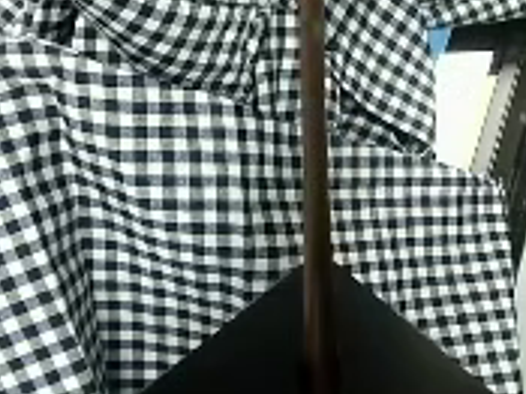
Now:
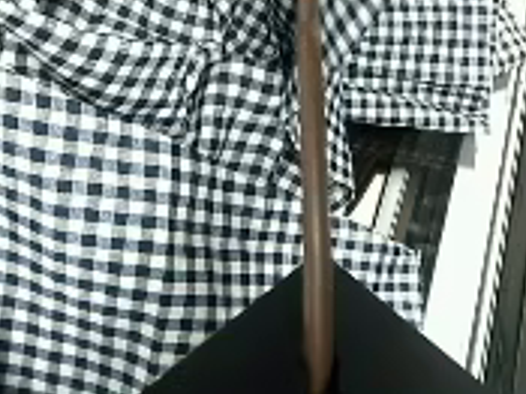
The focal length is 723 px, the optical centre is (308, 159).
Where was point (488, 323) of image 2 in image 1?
out of view
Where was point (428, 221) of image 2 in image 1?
out of view
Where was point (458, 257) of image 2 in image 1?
out of view
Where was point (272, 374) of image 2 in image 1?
on the gripper
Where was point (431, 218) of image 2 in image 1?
out of view
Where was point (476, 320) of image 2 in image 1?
out of view
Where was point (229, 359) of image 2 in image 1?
on the gripper
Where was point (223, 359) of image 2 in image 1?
on the gripper
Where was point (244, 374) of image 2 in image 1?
on the gripper
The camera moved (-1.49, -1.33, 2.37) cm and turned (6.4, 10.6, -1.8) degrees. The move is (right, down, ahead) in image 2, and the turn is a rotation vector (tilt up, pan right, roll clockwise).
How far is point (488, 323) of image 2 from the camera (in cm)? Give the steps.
In image 1: out of view, so can't triangulate
Depth ~ 40.7 cm
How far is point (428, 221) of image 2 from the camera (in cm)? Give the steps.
In image 1: out of view, so can't triangulate
Depth ~ 42.9 cm
